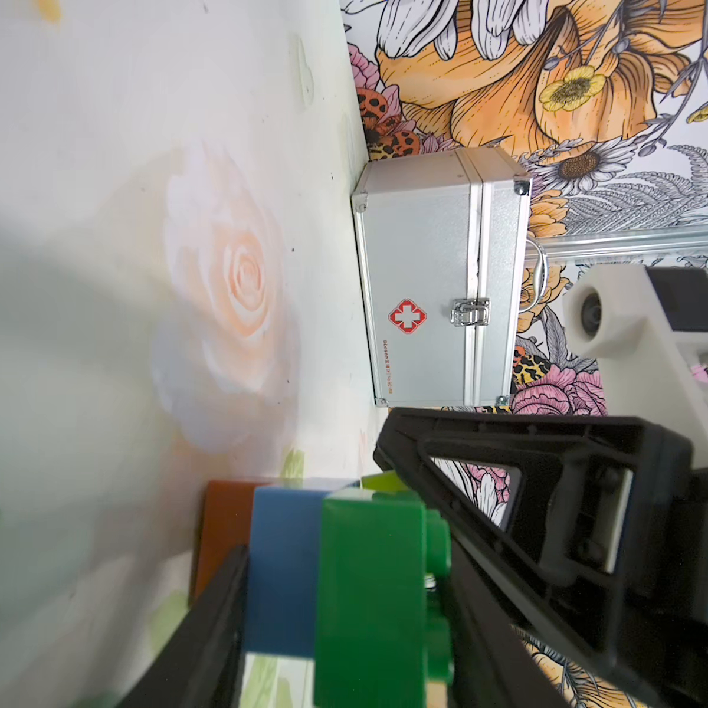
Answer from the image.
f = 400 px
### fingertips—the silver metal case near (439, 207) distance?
The distance separating the silver metal case near (439, 207) from the fingertips is 33.3 cm.

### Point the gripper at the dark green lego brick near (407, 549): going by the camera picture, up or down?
To face the dark green lego brick near (407, 549) head-on, the arm should shift in its camera frame up.

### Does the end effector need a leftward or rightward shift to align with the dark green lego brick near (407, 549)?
To line up with the dark green lego brick near (407, 549), the gripper must shift right.

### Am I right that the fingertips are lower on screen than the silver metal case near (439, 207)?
Yes.

